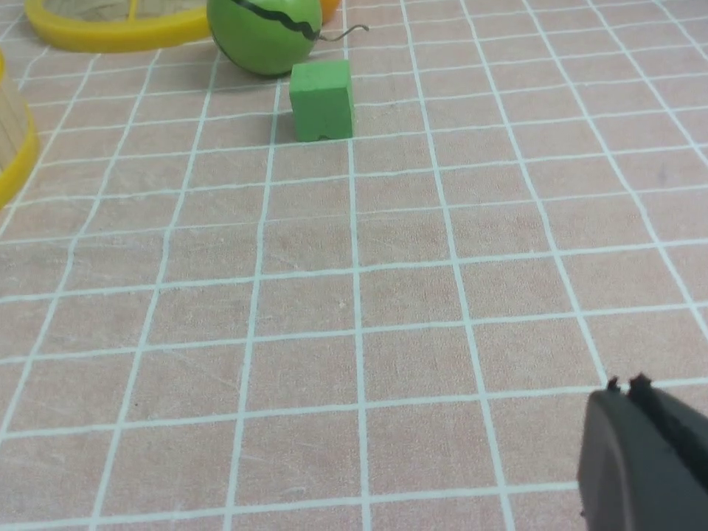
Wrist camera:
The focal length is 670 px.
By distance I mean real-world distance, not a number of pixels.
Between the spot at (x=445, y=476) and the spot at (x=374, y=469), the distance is 0.026 metres.
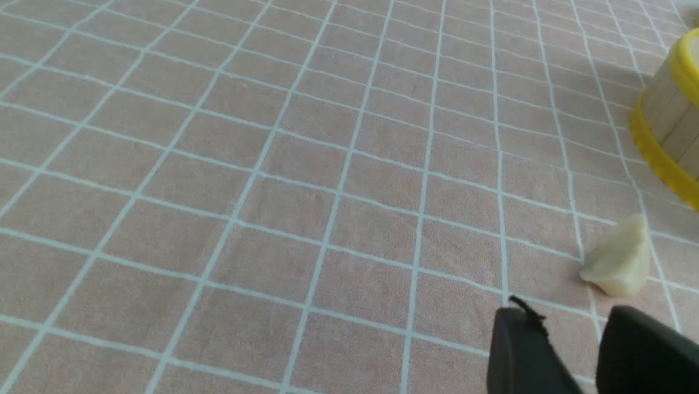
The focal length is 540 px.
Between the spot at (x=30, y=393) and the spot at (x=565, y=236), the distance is 0.293 metres.
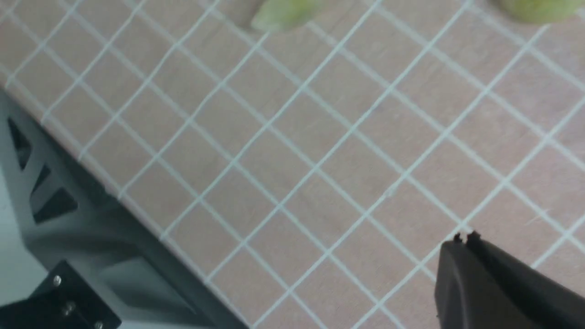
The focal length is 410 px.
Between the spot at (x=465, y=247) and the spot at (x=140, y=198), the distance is 0.279 metres.
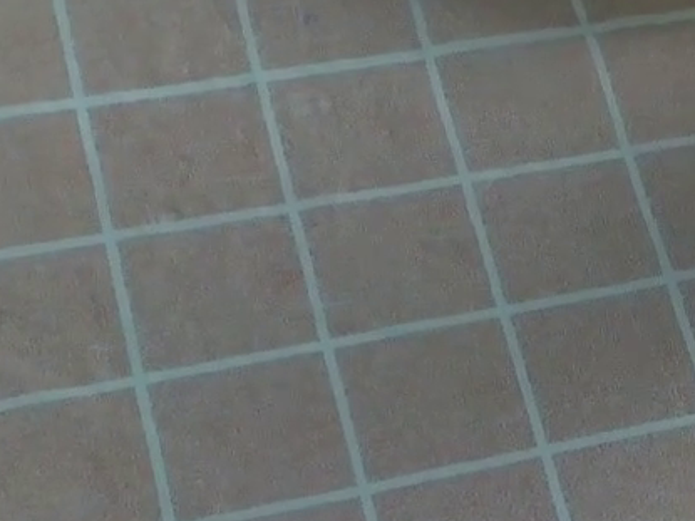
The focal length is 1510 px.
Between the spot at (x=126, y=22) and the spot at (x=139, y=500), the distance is 0.139 metres.
